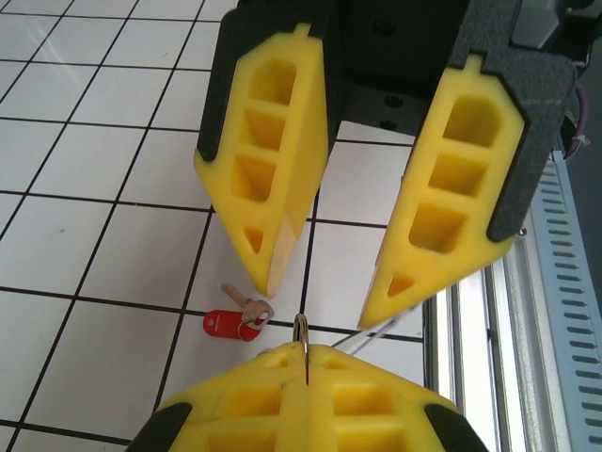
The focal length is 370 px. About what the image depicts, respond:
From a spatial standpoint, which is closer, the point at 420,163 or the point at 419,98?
the point at 420,163

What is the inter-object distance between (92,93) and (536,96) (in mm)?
499

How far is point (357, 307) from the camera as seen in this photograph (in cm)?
30.9

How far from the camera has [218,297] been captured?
319mm

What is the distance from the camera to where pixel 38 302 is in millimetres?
324

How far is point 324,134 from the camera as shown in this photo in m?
0.119

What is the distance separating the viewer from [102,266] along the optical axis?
1.110 feet

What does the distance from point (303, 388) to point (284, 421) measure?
0.033 ft

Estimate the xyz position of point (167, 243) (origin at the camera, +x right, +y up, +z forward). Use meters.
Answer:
(-0.122, -0.014, 0.346)

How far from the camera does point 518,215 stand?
3.11 inches

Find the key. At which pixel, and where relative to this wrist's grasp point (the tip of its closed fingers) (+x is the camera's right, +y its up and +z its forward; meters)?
(252, 310), offset (-0.040, -0.034, 0.215)

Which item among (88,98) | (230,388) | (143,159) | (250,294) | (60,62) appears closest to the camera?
(230,388)

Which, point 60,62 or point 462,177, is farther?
point 60,62

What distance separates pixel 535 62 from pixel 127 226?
35.5 centimetres

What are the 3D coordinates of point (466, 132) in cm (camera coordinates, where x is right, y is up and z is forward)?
(4.0, 2.3, 8.9)

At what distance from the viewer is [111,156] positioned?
40.0 cm

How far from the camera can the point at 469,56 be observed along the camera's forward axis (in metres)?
0.080

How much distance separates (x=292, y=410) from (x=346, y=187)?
0.316 m
